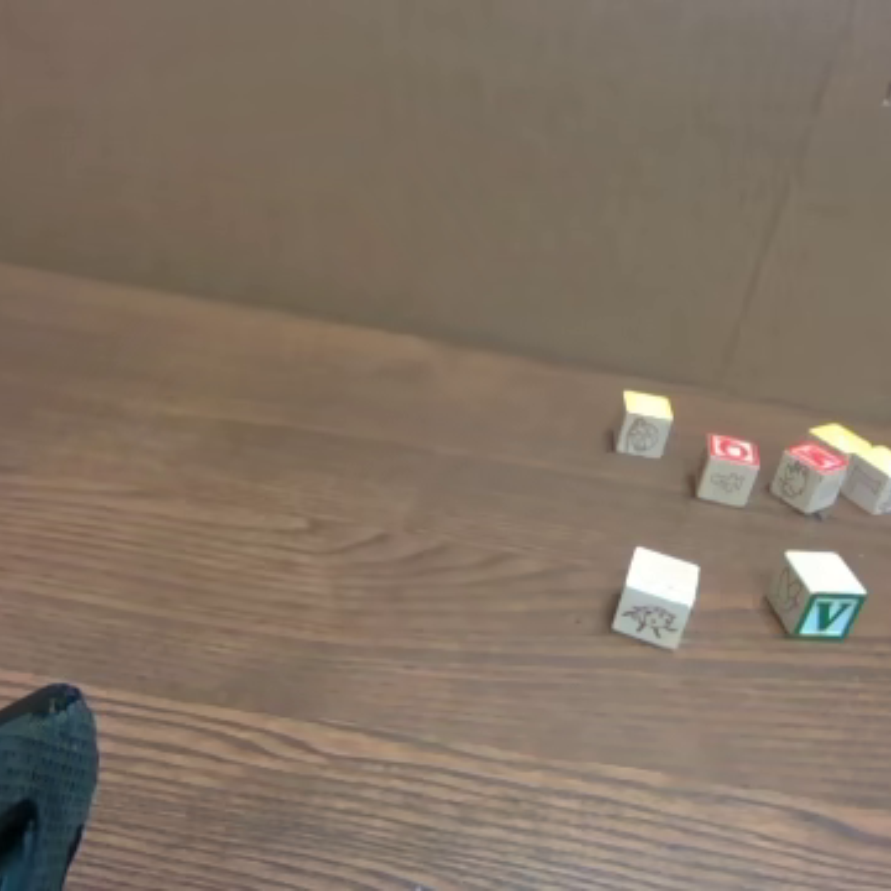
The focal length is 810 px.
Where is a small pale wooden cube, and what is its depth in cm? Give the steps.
Location: (664, 580)
Edges: (644, 642), (670, 557)
Span in pixels = √((670 - 644)² + (642 - 557)²) = 89 px
True span ≈ 4.0 cm
Depth = focal length · true span / span in pixels = 810 · 4.0 / 89 = 36.4 cm
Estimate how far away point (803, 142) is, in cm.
53.5
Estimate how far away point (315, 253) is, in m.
0.596
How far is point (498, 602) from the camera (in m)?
0.369
